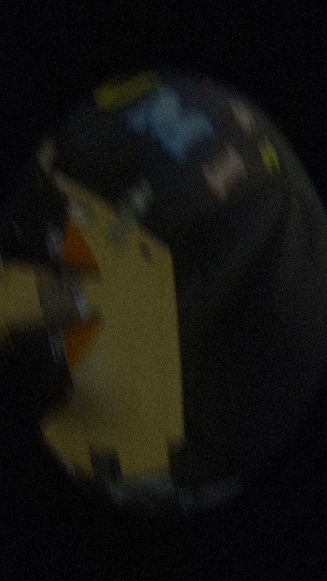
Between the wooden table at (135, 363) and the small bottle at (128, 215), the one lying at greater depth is the small bottle.
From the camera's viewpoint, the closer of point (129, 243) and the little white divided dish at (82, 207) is the little white divided dish at (82, 207).
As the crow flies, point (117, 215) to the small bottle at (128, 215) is 4 cm.
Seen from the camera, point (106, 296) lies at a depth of 31 cm.
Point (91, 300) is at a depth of 27 cm.
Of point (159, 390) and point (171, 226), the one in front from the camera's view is point (159, 390).
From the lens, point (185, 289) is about 87 cm away.
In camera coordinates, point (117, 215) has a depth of 34 cm.
